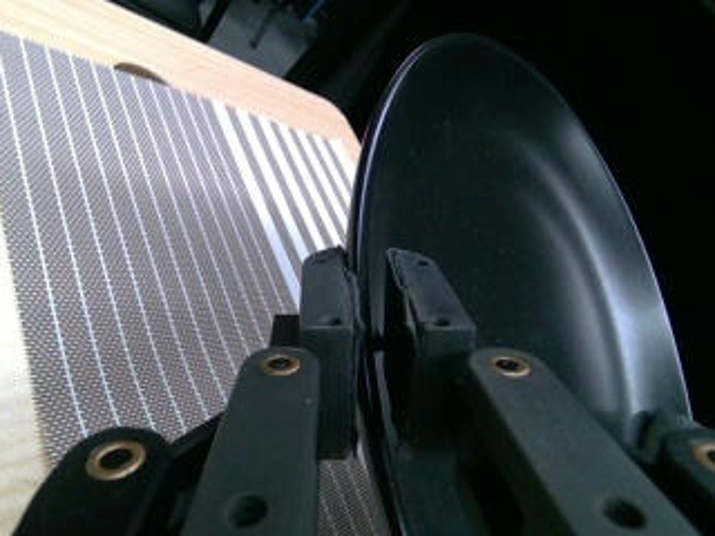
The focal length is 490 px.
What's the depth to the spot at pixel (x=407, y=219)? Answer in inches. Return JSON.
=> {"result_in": 6.6}
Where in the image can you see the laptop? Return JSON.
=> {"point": null}
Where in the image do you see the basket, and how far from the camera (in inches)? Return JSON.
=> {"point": null, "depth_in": null}
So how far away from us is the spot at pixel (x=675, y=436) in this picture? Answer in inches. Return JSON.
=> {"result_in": 2.4}
